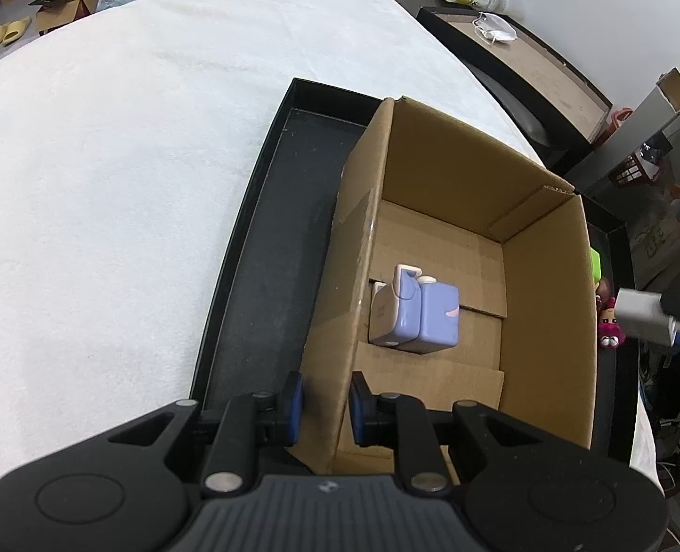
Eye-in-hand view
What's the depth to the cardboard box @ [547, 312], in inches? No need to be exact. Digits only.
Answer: 8
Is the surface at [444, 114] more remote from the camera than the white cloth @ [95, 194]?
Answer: No.
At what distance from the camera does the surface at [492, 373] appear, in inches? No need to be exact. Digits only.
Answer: 9
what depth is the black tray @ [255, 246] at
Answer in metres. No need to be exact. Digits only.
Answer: 0.23
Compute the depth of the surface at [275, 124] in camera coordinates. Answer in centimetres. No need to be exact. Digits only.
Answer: 23
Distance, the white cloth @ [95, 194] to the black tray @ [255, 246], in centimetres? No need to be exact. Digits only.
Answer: 13
